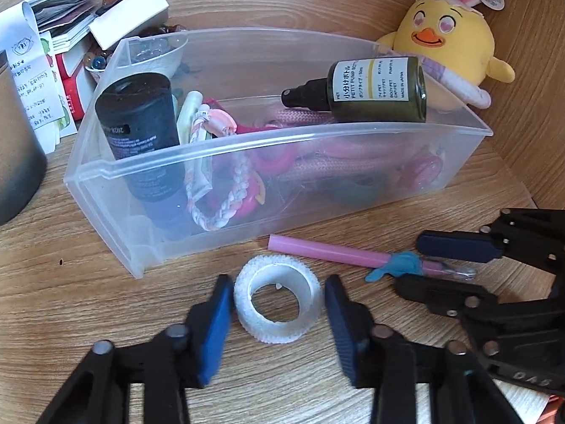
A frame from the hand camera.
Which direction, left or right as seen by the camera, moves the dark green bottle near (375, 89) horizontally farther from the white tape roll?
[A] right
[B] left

[A] right

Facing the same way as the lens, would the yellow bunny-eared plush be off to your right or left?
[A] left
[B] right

[B] right

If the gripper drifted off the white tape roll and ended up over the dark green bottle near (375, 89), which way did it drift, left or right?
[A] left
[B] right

[B] right

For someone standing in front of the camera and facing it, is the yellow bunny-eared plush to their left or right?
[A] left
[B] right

[A] left

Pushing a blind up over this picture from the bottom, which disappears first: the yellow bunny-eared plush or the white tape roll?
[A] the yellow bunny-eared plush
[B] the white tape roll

[B] the white tape roll

